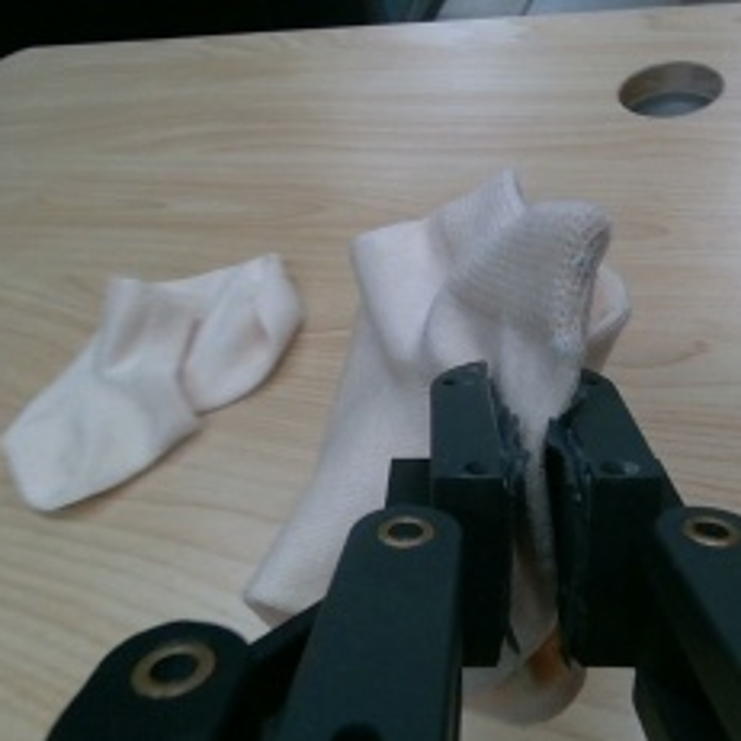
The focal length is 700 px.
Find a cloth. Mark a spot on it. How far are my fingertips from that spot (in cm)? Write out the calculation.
Where the fingertips would meet: pixel (515, 425), depth ≈ 11.2 cm
Cloth: pixel (184, 348), depth ≈ 29.3 cm
Ahead = object depth − fingertip depth = 29.3 − 11.2 = 18.1 cm
Right of the fingertips ≈ -12.5 cm
Down from the fingertips ≈ -2.2 cm
Straight-line distance = √(ahead² + right² + down²) = √(18.1² + (-12.5)² + (-2.2)²) = 22.1 cm
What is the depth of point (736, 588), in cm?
6.1
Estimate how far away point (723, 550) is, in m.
0.067
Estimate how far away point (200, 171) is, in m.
0.388
